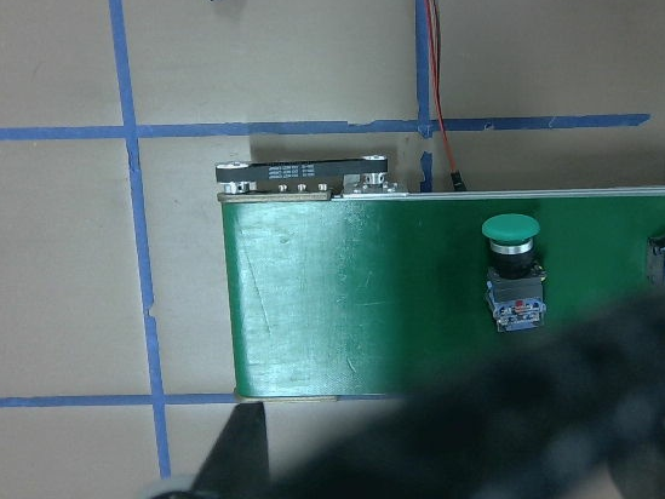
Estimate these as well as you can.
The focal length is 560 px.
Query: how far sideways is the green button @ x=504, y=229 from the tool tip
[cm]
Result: Should be 6.7 cm right.
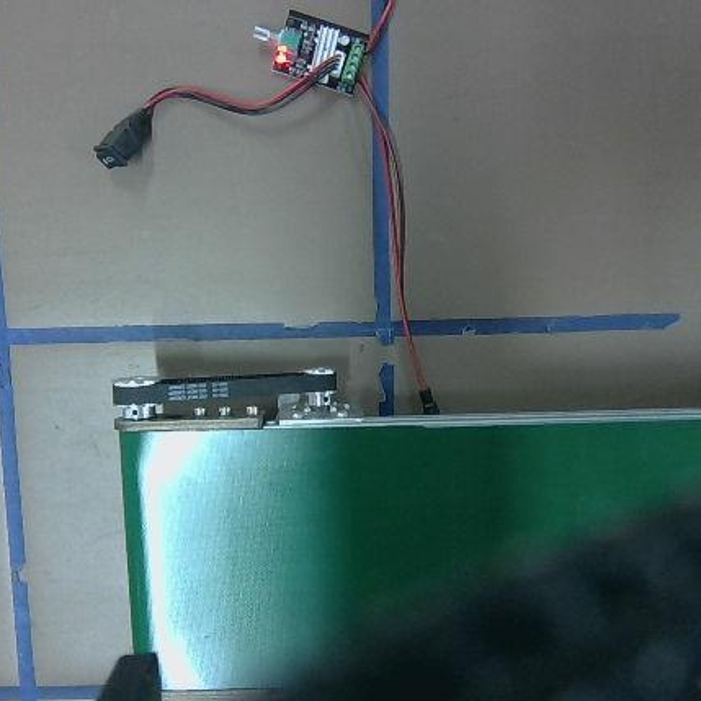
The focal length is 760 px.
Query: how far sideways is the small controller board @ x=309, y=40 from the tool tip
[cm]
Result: Should be 2.5 cm left.
